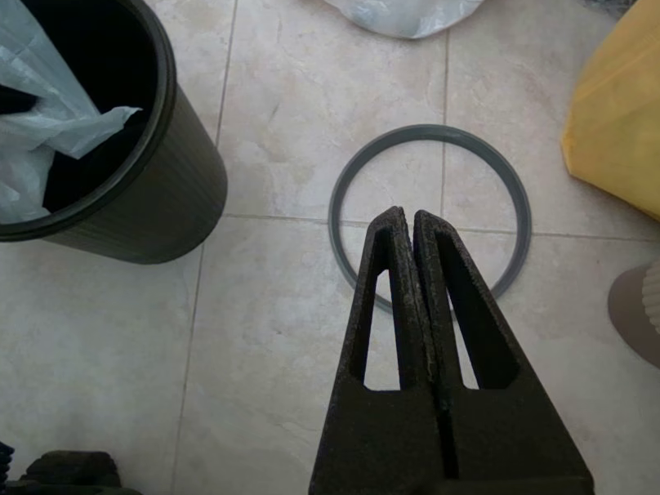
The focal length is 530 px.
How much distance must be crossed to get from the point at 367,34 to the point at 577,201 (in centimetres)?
35.5

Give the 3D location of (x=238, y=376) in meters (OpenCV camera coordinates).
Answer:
(-0.111, 0.157, 0.647)

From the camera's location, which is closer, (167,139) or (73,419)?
(167,139)

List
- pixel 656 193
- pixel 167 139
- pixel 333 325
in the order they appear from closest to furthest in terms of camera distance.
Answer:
1. pixel 167 139
2. pixel 656 193
3. pixel 333 325

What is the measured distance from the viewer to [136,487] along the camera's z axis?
63.1 centimetres

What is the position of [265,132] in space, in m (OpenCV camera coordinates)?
(-0.084, -0.152, 0.700)

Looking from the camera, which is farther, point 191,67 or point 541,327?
point 191,67

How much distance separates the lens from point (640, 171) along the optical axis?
54.6cm

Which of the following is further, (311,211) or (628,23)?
(311,211)

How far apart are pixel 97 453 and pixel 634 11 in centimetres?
74.3

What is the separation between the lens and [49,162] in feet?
1.850

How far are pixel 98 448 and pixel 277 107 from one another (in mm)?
477

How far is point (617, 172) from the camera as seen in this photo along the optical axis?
1.879 feet

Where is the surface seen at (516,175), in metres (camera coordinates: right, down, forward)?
(0.235, -0.092, 0.647)

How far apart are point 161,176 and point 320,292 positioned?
0.253m

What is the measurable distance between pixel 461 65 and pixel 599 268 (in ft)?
1.045

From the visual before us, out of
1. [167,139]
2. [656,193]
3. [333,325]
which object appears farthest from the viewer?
[333,325]

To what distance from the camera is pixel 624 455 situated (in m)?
0.584

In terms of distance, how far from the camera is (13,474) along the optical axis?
0.646 metres

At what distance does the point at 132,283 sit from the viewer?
0.680 m

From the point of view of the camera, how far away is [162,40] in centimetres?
45.7

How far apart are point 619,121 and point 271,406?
51.4 centimetres

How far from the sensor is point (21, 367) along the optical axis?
67.2 cm
